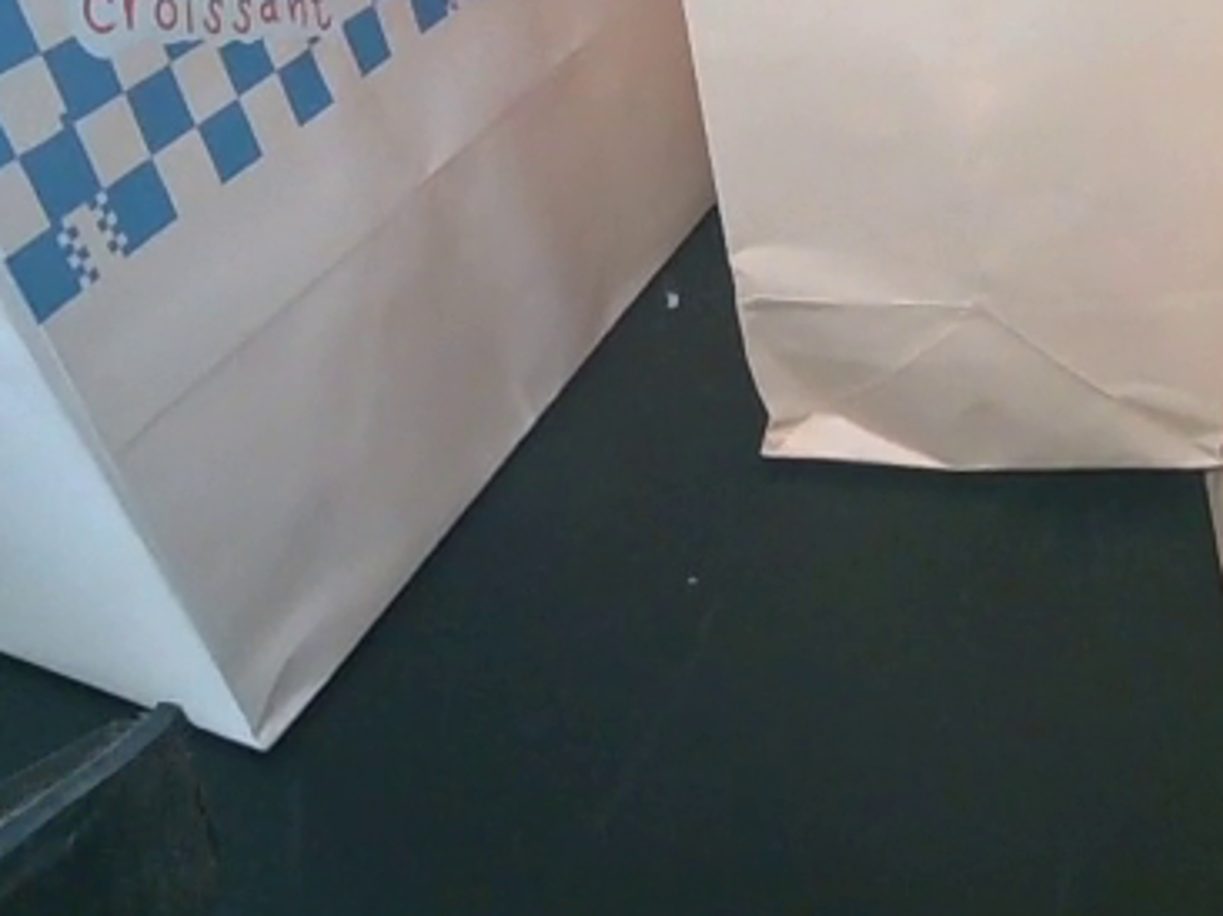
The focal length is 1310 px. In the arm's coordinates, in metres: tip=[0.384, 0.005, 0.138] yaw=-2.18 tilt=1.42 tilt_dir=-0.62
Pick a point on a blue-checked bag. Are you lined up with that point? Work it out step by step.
Blue-checked bag: at (152, 105)
Going straight down, the gripper lands: below the picture
Error right in the picture ≈ -0.108 m
Error up in the picture ≈ 0.141 m
Picture right, in the arm's axes = (cos(yaw), sin(yaw)) = (cos(-2.18), sin(-2.18)) = (-0.572, -0.820)
Picture up, in the arm's axes = (-sin(yaw), cos(yaw)) = (0.820, -0.572)
Move = error right * picture right + error up * picture up = -0.108 * (-0.572, -0.820) + 0.141 * (0.820, -0.572) = (0.177, 0.008) m
Goal = tip + move = (0.384, 0.005) + (0.177, 0.008) = (0.561, 0.013) m
Length of the move = sqrt(0.177^2 + 0.008^2) = 0.177 m
Lined up (within 0.02 m)? 0.177 >= 0.02, so no
